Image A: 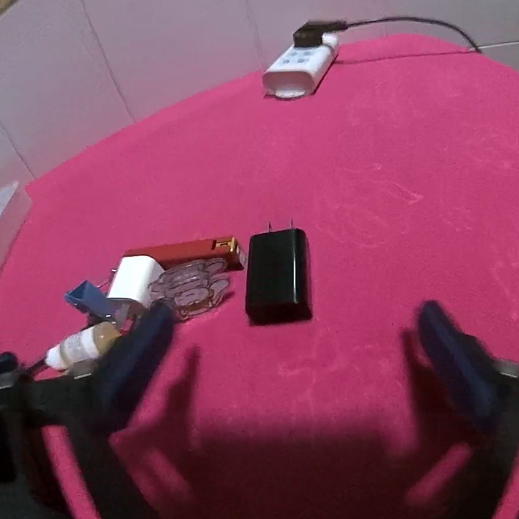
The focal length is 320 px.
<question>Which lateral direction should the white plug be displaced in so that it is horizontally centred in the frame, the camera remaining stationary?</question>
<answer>Right.</answer>
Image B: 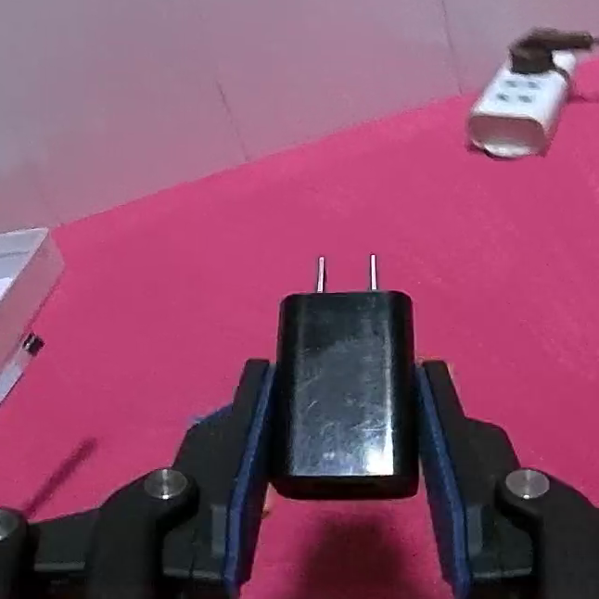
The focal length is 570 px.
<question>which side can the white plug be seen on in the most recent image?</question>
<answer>Right.</answer>
